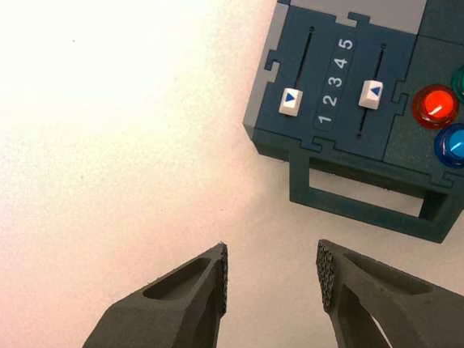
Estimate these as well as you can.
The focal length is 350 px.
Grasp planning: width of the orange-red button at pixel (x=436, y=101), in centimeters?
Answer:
3.0 cm
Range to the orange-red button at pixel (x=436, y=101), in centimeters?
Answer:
24.8 cm
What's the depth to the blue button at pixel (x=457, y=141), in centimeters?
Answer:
24.6 cm
